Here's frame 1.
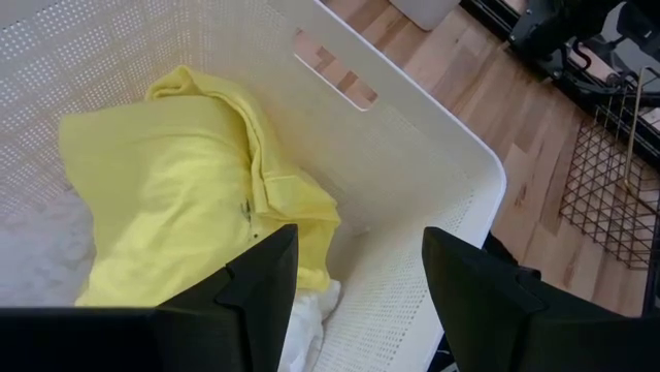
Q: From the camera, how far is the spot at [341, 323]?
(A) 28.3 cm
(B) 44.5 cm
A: A
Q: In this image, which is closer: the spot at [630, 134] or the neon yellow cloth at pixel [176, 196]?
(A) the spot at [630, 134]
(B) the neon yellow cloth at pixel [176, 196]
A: B
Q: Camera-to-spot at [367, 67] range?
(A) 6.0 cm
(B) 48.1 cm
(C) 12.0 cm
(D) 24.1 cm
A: D
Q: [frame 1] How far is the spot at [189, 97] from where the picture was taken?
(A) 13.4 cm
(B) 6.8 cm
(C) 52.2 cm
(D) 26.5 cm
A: D
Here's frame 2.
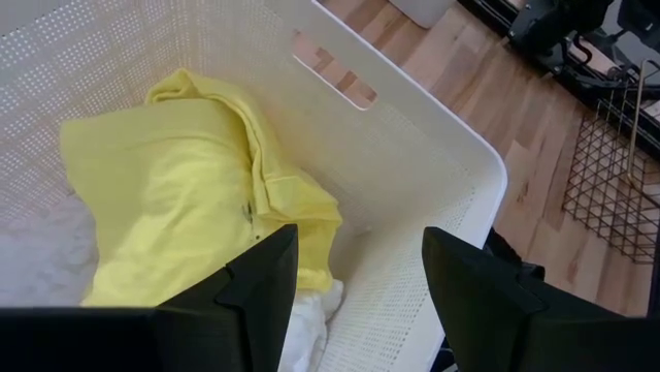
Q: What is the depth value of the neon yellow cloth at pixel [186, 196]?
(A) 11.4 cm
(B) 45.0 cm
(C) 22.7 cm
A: C
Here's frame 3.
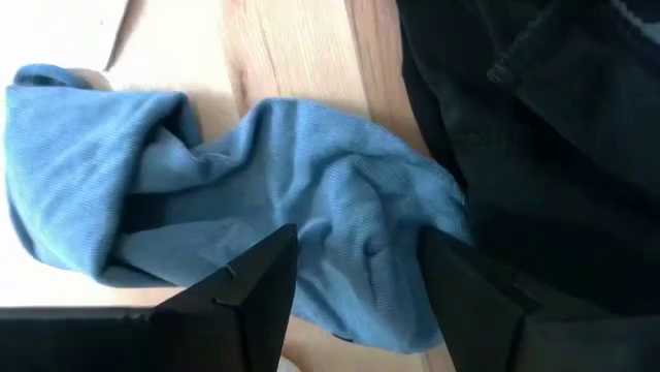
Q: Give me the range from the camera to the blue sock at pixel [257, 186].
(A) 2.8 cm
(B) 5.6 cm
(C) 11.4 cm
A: C
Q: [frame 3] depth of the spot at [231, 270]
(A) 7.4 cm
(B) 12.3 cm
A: A
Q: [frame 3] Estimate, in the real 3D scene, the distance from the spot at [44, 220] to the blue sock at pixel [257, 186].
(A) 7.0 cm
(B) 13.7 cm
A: A
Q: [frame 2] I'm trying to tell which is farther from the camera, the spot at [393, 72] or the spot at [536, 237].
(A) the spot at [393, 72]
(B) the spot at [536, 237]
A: B
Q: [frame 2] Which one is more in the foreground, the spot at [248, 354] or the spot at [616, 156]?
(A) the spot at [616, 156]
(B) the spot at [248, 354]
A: B
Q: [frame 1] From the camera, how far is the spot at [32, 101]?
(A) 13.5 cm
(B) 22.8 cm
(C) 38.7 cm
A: B
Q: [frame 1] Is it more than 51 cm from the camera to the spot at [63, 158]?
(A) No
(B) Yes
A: A
